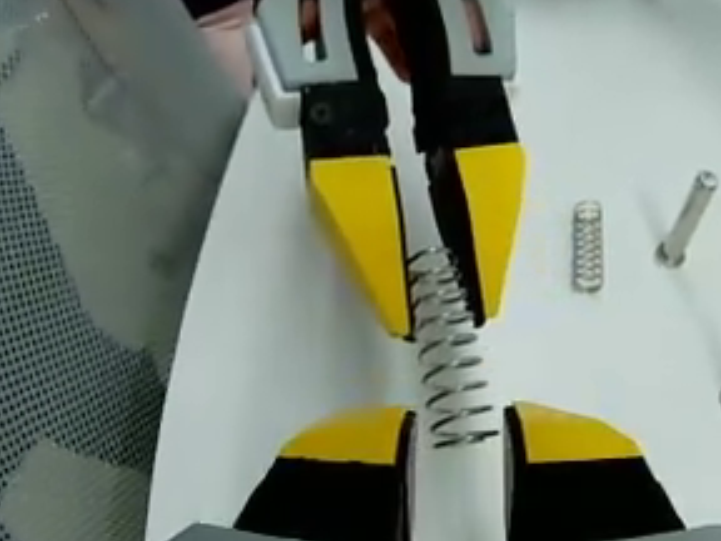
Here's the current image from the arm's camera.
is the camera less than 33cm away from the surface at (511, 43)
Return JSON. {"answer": true}
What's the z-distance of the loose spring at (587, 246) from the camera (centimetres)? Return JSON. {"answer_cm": 24.9}
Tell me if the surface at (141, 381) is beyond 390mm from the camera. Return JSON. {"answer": false}
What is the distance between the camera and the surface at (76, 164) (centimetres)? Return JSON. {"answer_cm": 23.2}
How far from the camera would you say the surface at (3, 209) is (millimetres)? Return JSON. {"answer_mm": 192}
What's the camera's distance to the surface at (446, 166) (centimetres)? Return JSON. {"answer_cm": 14.3}
